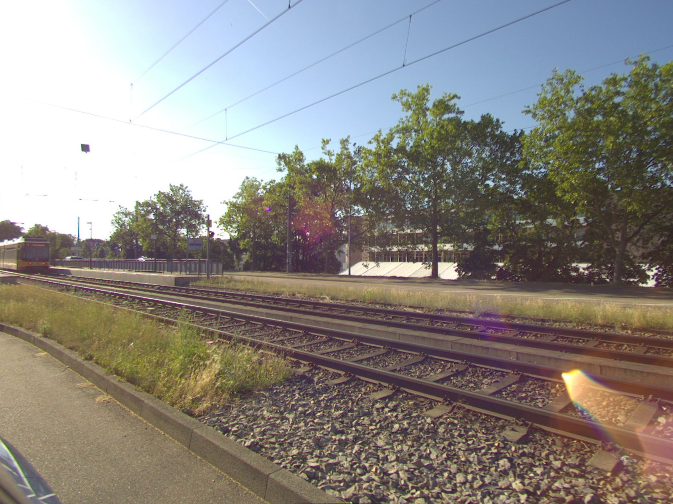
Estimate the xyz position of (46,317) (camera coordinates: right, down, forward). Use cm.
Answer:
(-576, 127, 848)

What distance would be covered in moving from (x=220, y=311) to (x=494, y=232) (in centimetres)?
2706

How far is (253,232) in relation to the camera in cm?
4873

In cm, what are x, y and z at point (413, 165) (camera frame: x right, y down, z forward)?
(530, -579, 2871)

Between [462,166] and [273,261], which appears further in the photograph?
[273,261]

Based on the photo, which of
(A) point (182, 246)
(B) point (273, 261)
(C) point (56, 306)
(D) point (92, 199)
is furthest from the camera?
(A) point (182, 246)

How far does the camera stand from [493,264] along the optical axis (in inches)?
1194

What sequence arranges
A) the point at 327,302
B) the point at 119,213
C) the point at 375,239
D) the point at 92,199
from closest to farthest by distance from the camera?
the point at 327,302
the point at 92,199
the point at 375,239
the point at 119,213

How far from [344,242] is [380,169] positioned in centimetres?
1129

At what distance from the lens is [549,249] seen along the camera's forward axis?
3089 cm

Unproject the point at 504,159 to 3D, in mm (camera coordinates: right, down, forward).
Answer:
(11339, -6077, 27976)

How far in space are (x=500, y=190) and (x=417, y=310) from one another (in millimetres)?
25900

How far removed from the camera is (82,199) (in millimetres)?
30836

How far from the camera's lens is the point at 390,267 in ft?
248

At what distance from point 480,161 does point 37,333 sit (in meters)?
26.1

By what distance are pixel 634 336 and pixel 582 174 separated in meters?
16.8

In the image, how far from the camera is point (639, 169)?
1872 centimetres

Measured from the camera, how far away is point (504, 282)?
88.6ft

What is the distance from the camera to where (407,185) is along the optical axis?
98.9ft

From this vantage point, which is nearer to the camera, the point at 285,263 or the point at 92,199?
the point at 92,199

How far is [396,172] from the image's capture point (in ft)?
97.3

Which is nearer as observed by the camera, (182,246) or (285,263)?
(285,263)

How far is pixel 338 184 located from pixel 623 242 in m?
22.9
